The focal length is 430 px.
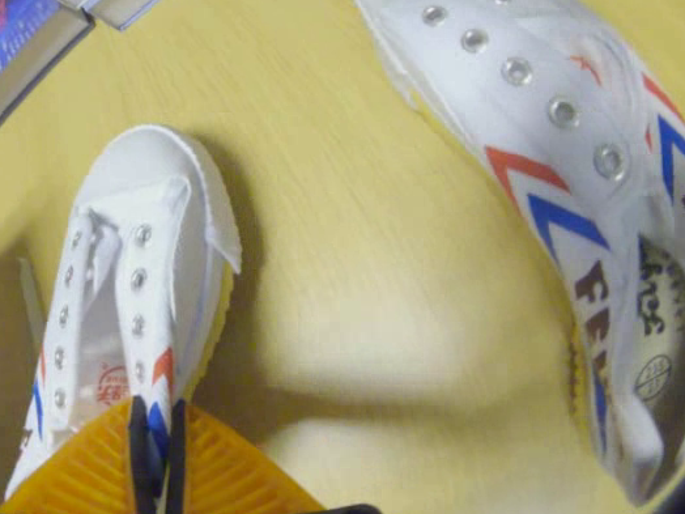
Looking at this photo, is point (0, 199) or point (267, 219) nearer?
point (267, 219)

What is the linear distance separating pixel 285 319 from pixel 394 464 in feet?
0.294

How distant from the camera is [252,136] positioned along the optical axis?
199 mm

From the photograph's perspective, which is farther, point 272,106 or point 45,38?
point 45,38

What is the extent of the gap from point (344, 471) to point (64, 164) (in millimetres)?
272

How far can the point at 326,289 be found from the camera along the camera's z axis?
0.183 meters

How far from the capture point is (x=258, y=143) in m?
0.198

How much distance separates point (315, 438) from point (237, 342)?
0.208ft

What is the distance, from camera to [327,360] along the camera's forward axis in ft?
0.589

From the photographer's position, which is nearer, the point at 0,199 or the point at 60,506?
the point at 60,506

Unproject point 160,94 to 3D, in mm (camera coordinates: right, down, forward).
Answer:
(-100, -111, 219)

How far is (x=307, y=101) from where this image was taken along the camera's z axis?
19.3 cm

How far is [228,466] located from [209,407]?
98 mm

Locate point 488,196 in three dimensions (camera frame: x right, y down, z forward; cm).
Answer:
(6.2, -2.6, 16.8)

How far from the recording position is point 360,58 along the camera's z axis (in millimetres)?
187

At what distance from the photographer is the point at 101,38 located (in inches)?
9.54

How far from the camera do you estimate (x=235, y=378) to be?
0.619 ft
